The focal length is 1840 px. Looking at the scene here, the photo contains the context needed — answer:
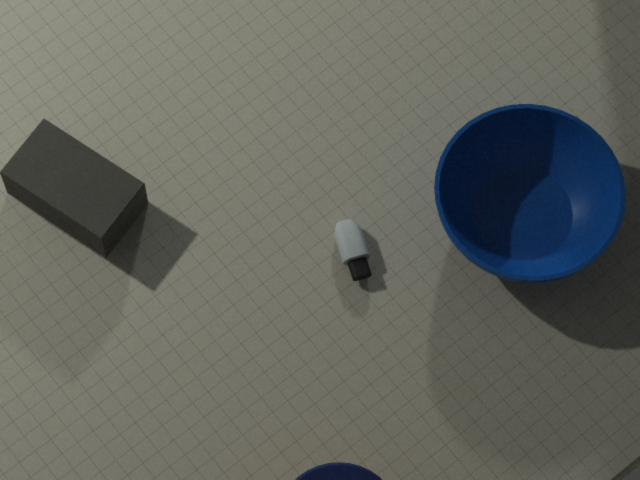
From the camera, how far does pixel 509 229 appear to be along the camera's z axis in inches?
45.96

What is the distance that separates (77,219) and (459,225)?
0.238 meters

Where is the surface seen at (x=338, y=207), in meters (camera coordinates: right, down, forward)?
(0.012, -0.021, 1.175)

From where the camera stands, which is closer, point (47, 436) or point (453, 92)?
point (47, 436)

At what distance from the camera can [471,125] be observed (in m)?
1.152

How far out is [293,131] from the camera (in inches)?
47.01

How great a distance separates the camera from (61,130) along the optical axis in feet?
3.787

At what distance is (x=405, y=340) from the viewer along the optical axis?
1143 mm

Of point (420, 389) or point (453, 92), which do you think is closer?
point (420, 389)

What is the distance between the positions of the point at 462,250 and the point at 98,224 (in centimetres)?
22.4

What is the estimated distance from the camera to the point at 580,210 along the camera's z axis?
1.169 m

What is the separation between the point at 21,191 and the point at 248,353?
0.573 feet

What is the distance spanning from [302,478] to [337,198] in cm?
23.0

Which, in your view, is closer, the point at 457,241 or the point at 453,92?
the point at 457,241

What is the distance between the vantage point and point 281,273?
1158mm

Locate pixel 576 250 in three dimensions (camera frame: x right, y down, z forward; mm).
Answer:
(161, 7, 1153)

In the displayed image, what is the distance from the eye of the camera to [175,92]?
1.203 m
